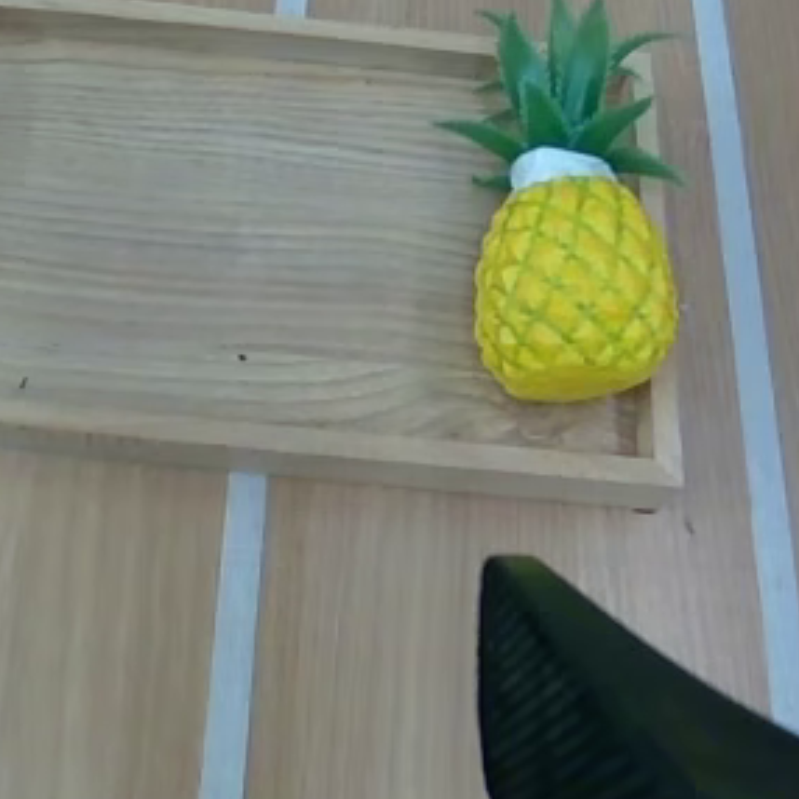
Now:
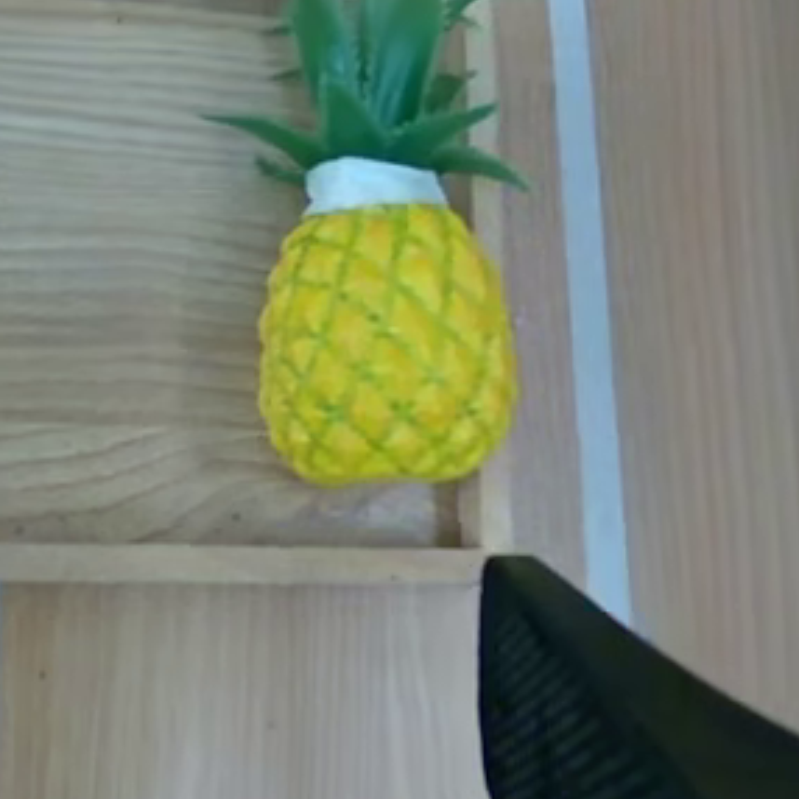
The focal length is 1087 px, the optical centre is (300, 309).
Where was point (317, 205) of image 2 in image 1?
[518, 186]
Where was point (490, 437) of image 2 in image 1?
[656, 339]
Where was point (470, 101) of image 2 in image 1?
[638, 133]
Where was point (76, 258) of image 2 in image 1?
[334, 242]
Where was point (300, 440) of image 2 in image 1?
[508, 343]
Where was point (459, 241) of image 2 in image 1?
[628, 202]
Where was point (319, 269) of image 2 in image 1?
[522, 219]
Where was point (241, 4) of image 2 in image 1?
[459, 69]
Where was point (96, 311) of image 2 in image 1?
[348, 280]
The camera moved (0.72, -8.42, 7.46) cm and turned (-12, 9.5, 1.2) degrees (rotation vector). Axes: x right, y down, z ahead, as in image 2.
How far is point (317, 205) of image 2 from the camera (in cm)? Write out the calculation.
In image 1: (518, 186)
Lens distortion: small
With the camera's turn undone = (518, 186) rotated by (12, -9.5, -1.2) degrees = (335, -52)
Shift in y = -52 - 205 = -257 px
Pixels from centre = -52 - 309 = -361 px
Depth = (focal length * move down - pixels from centre * move ahead) / shift = (1087 * (-8.42) - (-361) * 7.46) / (-257) = (-9152.54 - (-2693.06)) / (-257) = -6459.48 / (-257) = 25.1 cm
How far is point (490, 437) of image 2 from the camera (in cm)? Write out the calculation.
In image 1: (656, 339)
Lens distortion: small
With the camera's turn undone = (656, 339) rotated by (12, -9.5, -1.2) degrees = (467, 106)
Shift in y = 106 - 437 = -331 px
Pixels from centre = 106 - 309 = -203 px
Depth = (focal length * move down - pixels from centre * move ahead) / shift = (1087 * (-8.42) - (-203) * 7.46) / (-331) = (-9152.54 - (-1514.38)) / (-331) = -7638.16 / (-331) = 23.1 cm
